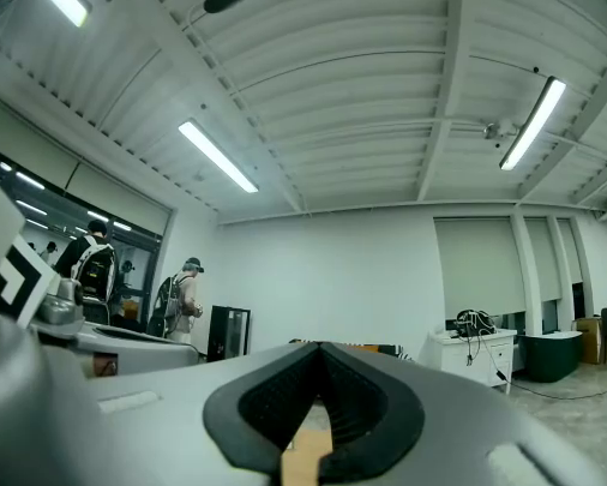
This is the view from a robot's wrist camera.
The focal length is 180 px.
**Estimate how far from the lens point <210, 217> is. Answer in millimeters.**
3459

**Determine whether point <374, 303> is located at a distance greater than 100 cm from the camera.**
yes

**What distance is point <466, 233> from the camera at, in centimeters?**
209.3

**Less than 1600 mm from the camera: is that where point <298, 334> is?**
no

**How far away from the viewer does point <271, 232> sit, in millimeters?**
3187

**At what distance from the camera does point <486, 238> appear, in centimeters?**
194.6

